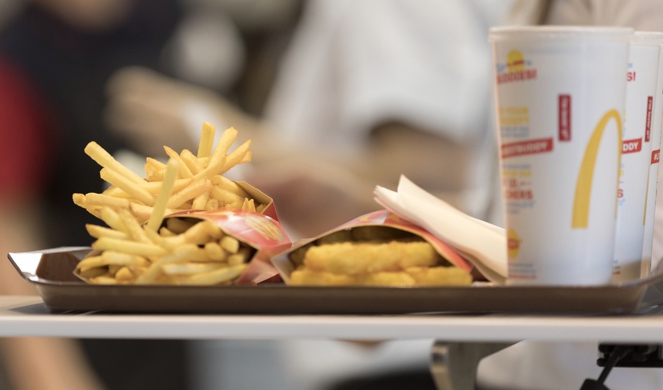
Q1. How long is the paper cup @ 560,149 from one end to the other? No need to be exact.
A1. 16 centimeters end to end.

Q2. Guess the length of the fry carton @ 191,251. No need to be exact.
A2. Roughly 14 centimeters at its longest.

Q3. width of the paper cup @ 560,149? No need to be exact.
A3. Somewhere near 7 centimeters.

